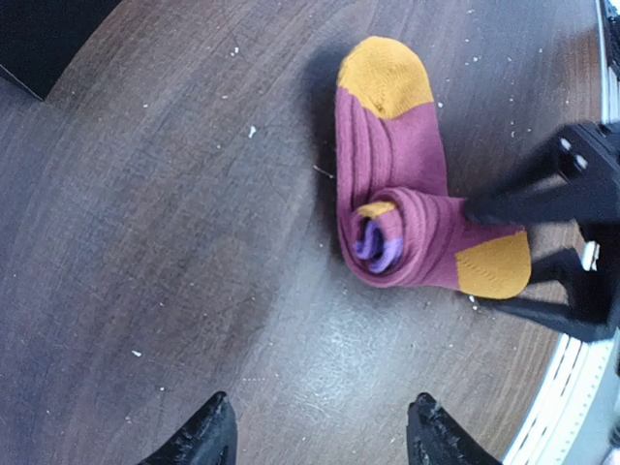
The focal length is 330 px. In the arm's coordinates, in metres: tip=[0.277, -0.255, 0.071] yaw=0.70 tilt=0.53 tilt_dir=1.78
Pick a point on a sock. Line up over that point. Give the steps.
Sock: at (405, 234)
Going straight down, the gripper lands at: (287, 353)
Offset right in the picture ≈ 0.043 m
Offset up in the picture ≈ 0.058 m
Picture right, in the arm's axes = (cos(yaw), sin(yaw)) = (cos(0.70), sin(0.70)) = (0.765, 0.644)
Picture up, in the arm's axes = (-sin(yaw), cos(yaw)) = (-0.644, 0.765)
Move = offset right × picture right + offset up × picture up = 0.043 × (0.765, 0.644) + 0.058 × (-0.644, 0.765) = (-0.004, 0.072) m
Goal = tip + move = (0.277, -0.255) + (-0.004, 0.072) = (0.273, -0.183) m
Distance to move = √((-0.004)² + 0.072²) = 0.072 m
Lined up to begin with (within 0.02 m)? 0.072 ≥ 0.02, so no
